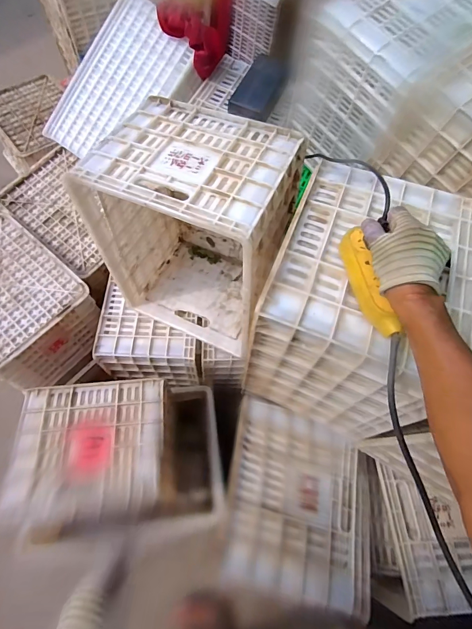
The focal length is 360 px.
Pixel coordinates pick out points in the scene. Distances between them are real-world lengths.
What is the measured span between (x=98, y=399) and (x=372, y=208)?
78.3 centimetres

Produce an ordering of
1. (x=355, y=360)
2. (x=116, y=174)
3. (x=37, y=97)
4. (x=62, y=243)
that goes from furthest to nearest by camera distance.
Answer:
(x=37, y=97) > (x=62, y=243) > (x=116, y=174) > (x=355, y=360)

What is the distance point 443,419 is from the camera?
379 mm

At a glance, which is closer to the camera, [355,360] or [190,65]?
[355,360]

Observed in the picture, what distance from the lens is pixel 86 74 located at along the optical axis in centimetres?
97.8

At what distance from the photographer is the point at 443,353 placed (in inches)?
15.20

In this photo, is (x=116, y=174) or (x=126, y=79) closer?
(x=116, y=174)

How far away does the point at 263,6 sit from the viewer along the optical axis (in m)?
1.13

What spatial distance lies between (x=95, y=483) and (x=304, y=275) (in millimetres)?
716

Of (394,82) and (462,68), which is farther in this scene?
(394,82)

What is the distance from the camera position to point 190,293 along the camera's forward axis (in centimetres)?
105.3

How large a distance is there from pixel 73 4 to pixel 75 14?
1.08 inches

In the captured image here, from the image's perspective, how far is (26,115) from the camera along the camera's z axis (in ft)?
4.30

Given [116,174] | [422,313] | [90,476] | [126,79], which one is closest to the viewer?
[422,313]

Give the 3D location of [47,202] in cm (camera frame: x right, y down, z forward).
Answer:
(-64.6, -39.1, 116.2)

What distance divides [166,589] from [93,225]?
1224mm

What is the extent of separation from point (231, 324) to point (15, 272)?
66.1cm

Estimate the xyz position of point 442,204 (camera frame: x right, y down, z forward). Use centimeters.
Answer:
(35.6, -19.5, 60.8)

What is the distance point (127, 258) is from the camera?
88.8 cm

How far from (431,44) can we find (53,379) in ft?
4.27

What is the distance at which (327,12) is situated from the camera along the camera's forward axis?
613mm

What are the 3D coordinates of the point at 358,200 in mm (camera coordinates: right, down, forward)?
(214, -205, 613)

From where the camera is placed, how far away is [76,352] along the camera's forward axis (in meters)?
1.17
